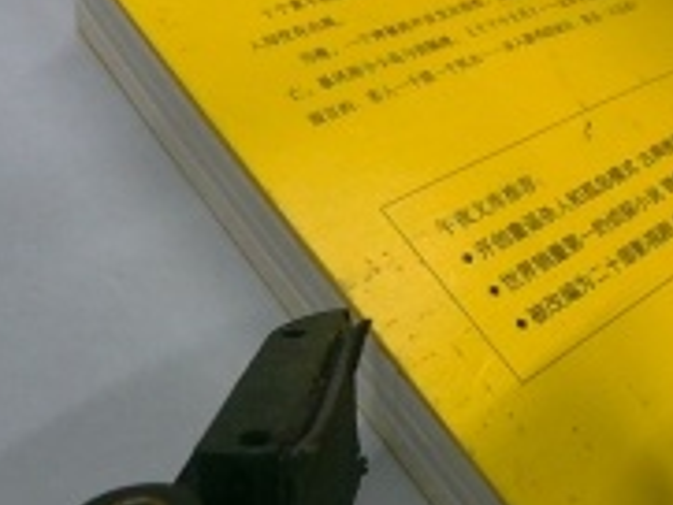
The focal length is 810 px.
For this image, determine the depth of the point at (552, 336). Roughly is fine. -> 12 cm
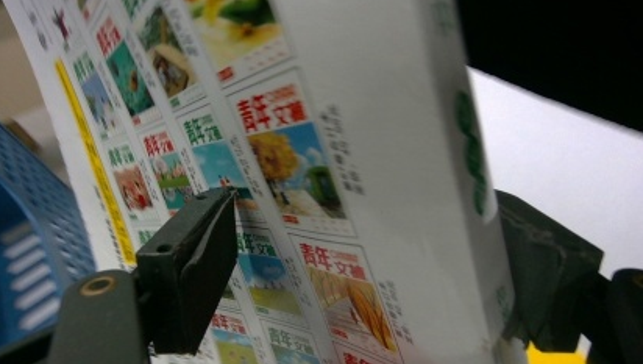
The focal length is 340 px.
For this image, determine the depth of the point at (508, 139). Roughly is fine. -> 34 cm
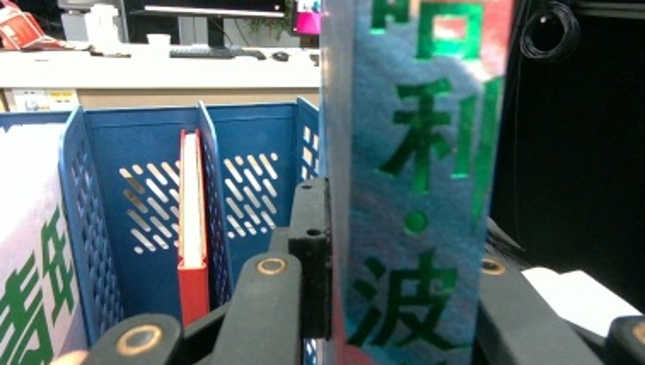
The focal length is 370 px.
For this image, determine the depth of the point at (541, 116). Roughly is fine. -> 128 cm
